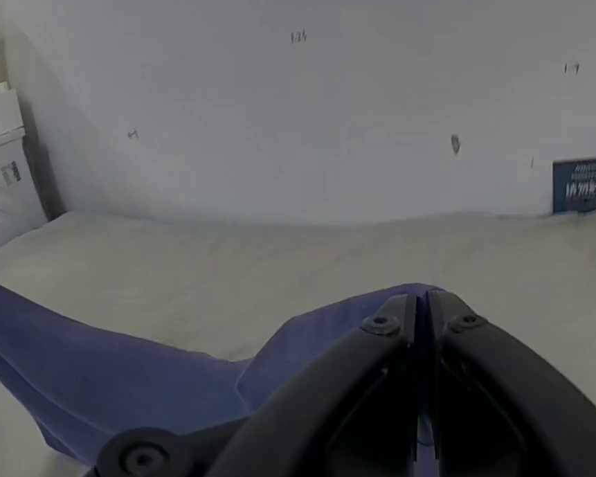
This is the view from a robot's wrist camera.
(1) Could you tell me how far apart the point at (422, 178) and the point at (211, 100) really are? Round it.
Solution: Roughly 23 in.
(2) Camera-to-point at (528, 106) range? Round it.
Solution: About 27 in.
(3) Depth ordering question: the point at (394, 6) in front of the point at (174, 276) relative to the camera?
Solution: yep
(4) 70 in — is the point at (422, 178) closer than that to the camera?
Solution: yep
(5) Give an estimate of the distance between the point at (174, 276) and the point at (528, 106). Round it.
Solution: It's about 35 in.
(6) Given 60 in, is the point at (297, 14) nearer the camera than that?
Solution: yep
(7) Where along the depth axis is the point at (211, 100), counting from the camera? Round it.
Solution: It's about 40 in away.
